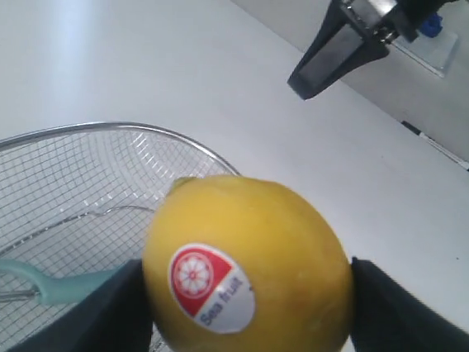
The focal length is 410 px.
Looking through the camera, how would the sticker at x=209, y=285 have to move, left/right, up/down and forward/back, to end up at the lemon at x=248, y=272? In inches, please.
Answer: Right: 0.3 inches, up: 0.1 inches and back: 0.0 inches
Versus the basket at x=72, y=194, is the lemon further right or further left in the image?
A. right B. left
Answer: A
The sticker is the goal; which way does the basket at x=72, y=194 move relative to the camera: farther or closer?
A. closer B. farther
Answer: A
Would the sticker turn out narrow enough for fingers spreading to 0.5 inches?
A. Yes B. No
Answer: B
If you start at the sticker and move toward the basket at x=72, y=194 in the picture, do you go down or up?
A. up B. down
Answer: A
